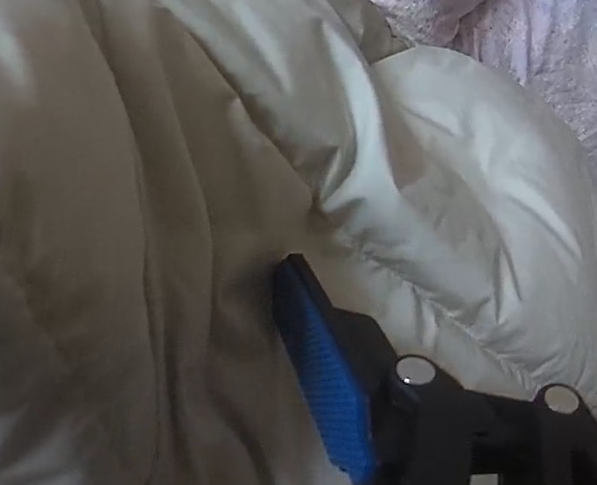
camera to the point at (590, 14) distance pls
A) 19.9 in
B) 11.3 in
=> A) 19.9 in
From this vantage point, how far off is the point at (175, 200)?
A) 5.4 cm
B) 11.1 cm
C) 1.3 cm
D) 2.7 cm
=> B) 11.1 cm
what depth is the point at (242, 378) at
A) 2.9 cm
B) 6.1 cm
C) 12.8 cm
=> C) 12.8 cm
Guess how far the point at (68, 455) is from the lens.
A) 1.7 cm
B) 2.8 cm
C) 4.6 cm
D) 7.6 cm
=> D) 7.6 cm
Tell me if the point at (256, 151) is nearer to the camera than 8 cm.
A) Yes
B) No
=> B) No
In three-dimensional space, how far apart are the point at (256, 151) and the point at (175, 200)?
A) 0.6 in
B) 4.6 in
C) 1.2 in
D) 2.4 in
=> C) 1.2 in
